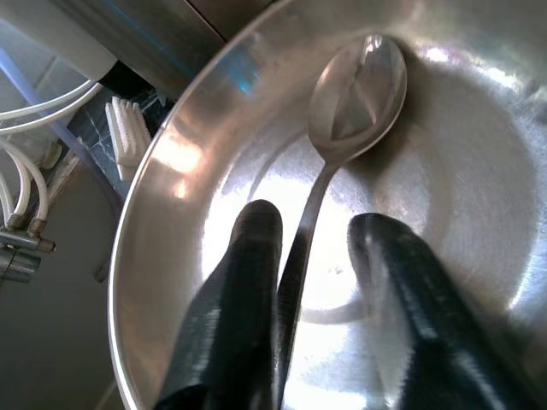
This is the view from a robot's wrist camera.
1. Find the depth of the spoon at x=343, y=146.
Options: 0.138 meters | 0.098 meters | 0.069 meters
0.138 meters
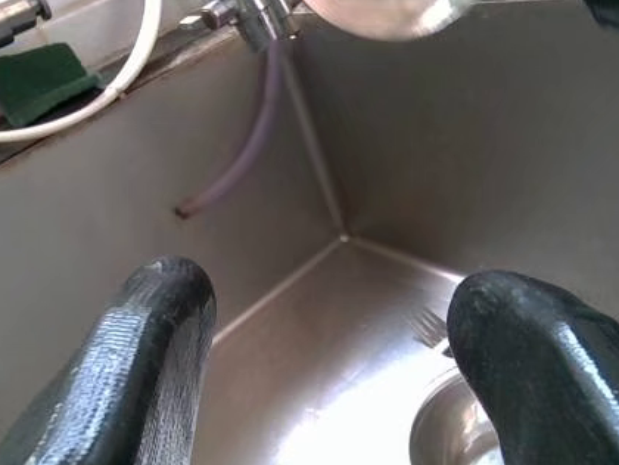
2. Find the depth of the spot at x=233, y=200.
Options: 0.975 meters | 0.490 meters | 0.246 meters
0.490 meters
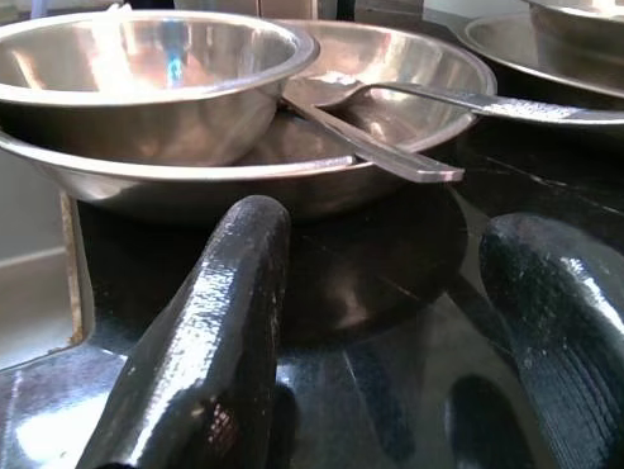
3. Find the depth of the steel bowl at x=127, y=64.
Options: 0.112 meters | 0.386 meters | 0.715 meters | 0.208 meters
0.208 meters
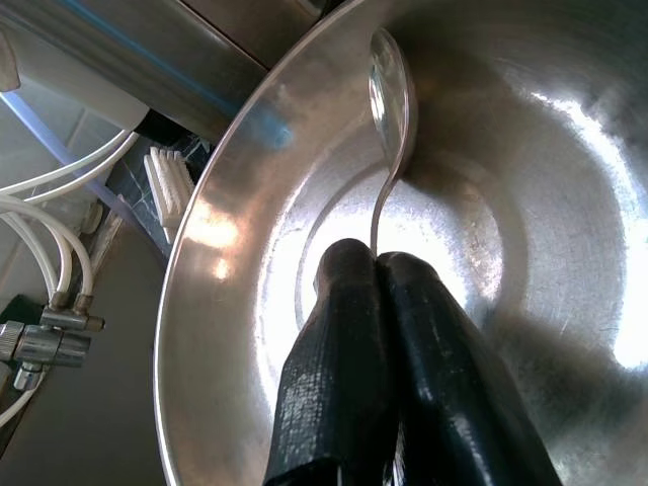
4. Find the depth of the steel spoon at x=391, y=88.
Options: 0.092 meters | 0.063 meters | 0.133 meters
0.133 meters
